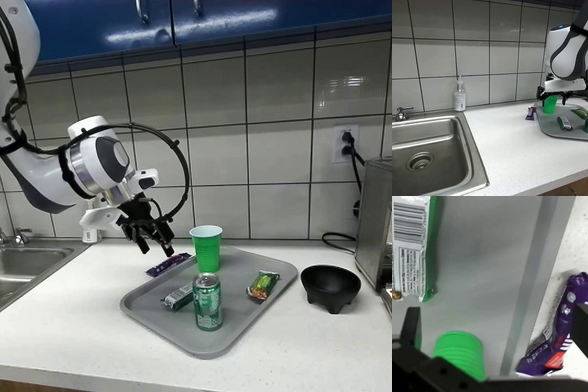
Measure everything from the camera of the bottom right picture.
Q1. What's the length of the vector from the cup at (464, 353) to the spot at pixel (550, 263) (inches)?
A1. The actual distance between the cup at (464, 353) and the spot at pixel (550, 263) is close to 5.2 in.

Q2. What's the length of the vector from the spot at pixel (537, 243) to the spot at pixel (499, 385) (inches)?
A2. The actual distance between the spot at pixel (537, 243) and the spot at pixel (499, 385) is close to 7.0 in.

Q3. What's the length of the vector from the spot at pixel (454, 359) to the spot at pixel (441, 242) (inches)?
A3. The actual distance between the spot at pixel (454, 359) and the spot at pixel (441, 242) is close to 4.9 in.

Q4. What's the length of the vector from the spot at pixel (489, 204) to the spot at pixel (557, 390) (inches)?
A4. The actual distance between the spot at pixel (489, 204) and the spot at pixel (557, 390) is close to 6.8 in.

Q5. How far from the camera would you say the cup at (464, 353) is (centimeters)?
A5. The depth of the cup at (464, 353) is 30.4 cm.

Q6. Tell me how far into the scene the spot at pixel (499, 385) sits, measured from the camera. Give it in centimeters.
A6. Seen from the camera, the spot at pixel (499, 385) lies at a depth of 9.4 cm.

